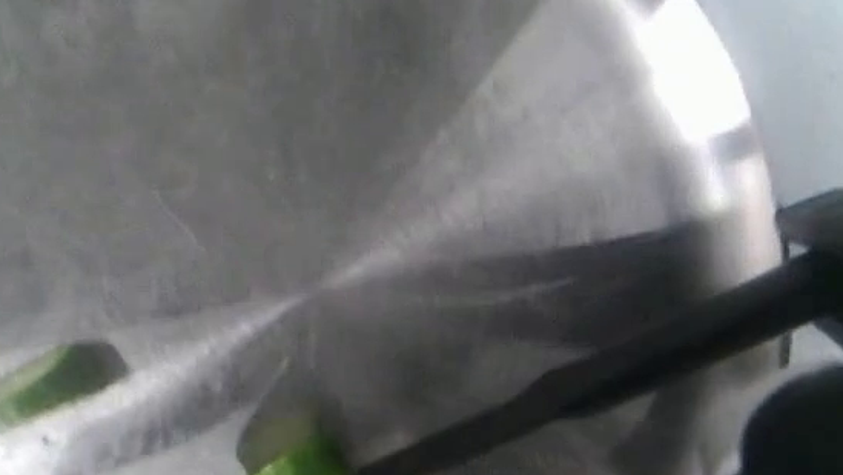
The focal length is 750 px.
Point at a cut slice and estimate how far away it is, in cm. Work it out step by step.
Position in the image: (45, 386)
Edges: (32, 360), (52, 410)
Span in pixels = √((52 - 32)² + (410 - 360)²) = 54 px
Physical span ≈ 1.1 cm
Distance from the camera = focal length · physical span / span in pixels = 750 · 1.1 / 54 = 15.3 cm
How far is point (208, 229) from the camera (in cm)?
17.2
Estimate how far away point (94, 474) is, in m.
0.164
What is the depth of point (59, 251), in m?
0.162
